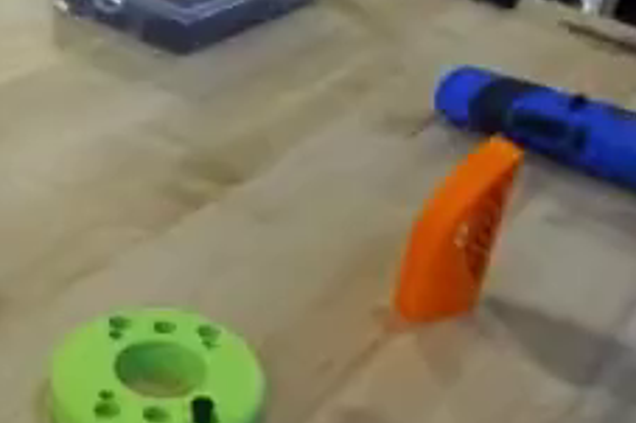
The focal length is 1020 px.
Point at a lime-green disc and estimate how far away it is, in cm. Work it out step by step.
Position in the image: (161, 387)
Edge pixels: (51, 392), (264, 392)
Apparent size = 264 - 51 = 213 px
Real size ≈ 8.5 cm
Distance from the camera = focal length × real size / apparent size = 1020 × 8.5 / 213 = 40.7 cm
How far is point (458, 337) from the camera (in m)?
0.50
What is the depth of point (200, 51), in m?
0.74
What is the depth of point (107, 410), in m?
0.40
